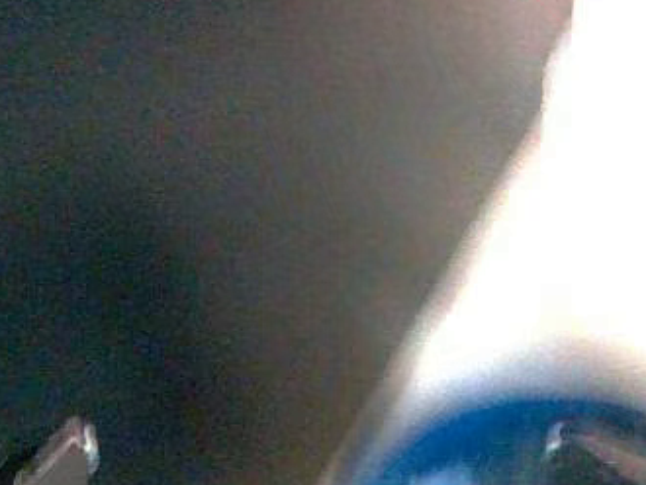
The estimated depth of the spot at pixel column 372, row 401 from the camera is 801 mm.
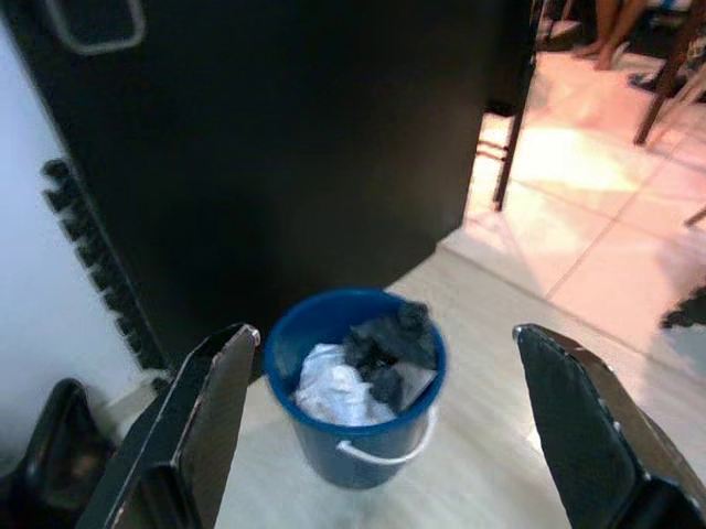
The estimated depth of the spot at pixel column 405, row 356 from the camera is 789 mm.
